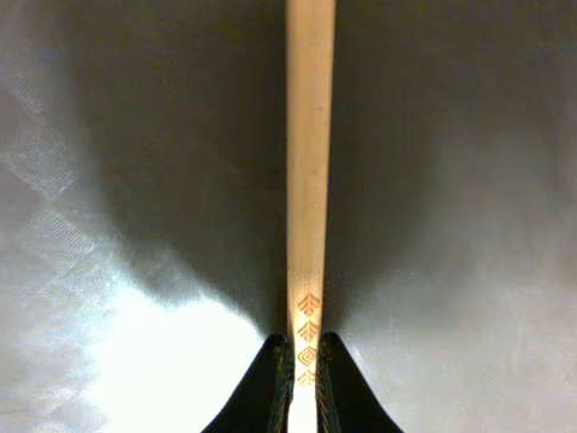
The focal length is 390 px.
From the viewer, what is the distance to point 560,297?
101mm

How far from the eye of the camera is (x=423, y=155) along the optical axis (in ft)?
0.272

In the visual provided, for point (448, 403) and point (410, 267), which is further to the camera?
point (448, 403)

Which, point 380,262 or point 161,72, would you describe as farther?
point 380,262

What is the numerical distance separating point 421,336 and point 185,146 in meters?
0.077

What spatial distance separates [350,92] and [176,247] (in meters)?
0.050

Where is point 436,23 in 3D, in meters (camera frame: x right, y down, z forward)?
(0.028, -0.037, 0.073)

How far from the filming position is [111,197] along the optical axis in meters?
0.082

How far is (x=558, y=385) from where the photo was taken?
11.5 cm

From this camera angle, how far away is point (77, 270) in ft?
0.291

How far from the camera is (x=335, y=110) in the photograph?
77mm

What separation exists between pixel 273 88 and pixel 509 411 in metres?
0.120

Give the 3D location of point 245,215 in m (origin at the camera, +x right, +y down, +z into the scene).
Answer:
(-0.009, 0.000, 0.085)

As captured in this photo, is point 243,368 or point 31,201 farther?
point 243,368

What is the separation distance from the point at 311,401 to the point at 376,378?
0.088ft

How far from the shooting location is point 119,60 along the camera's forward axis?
0.071 metres

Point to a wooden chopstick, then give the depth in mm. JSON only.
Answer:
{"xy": [309, 158], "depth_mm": 75}

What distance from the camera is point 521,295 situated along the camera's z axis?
10.0 cm
